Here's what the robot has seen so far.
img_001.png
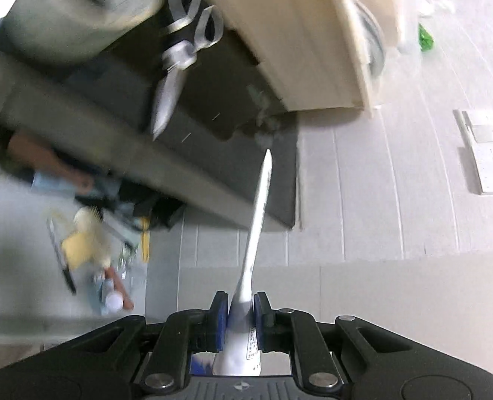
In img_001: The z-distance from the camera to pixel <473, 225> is 33.8 centimeters.
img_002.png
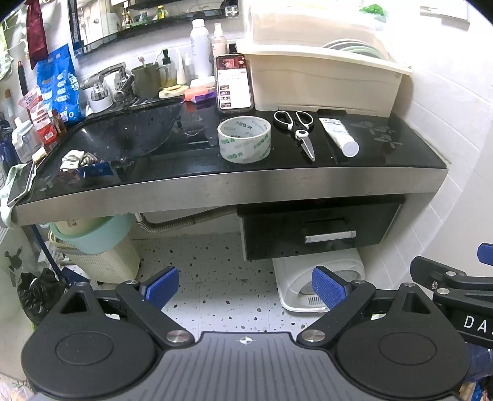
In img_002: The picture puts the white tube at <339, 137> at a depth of 36.0 centimeters.
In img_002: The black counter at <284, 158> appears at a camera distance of 35.7 centimeters.
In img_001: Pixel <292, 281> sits 45.7 centimeters from the camera.
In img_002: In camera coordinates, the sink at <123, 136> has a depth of 58.6 centimeters.
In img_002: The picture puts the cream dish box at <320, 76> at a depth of 41.7 centimeters.
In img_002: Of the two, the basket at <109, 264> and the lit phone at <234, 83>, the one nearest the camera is the lit phone.
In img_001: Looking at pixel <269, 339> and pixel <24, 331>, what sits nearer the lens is pixel <269, 339>.
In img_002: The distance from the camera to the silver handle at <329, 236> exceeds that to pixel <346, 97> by 9.8 centimeters.
